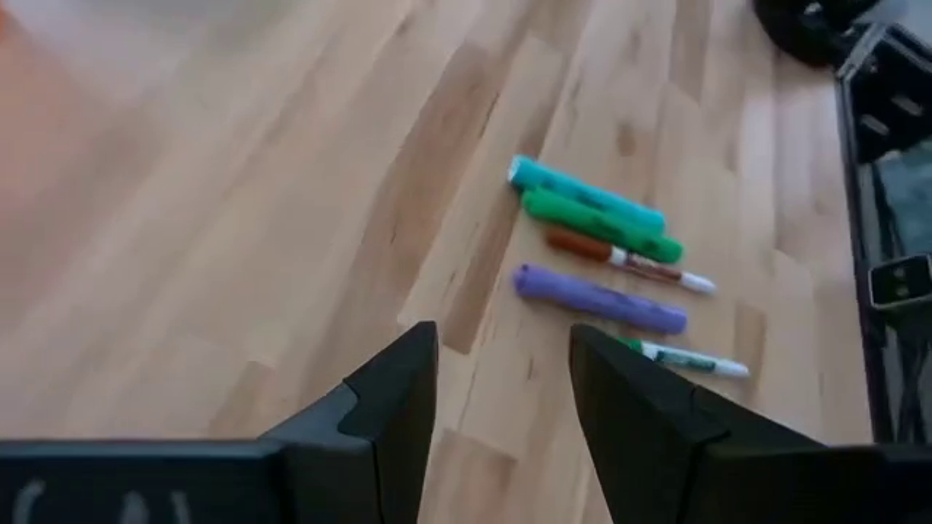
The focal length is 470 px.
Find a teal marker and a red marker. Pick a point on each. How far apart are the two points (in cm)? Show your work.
Teal marker: pixel (529, 173), depth ≈ 31.3 cm
Red marker: pixel (568, 240), depth ≈ 31.1 cm
Difference in the image plane ≈ 5.1 cm
Depth difference = 31.3 - 31.1 = 0.2 cm
Straight-line distance = sqrt(difference in the image plane^2 + depth difference^2) = sqrt(5.1^2 + 0.2^2) = 5.1 cm
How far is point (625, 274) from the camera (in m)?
0.33
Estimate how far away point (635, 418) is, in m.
0.07
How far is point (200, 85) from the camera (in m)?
0.27
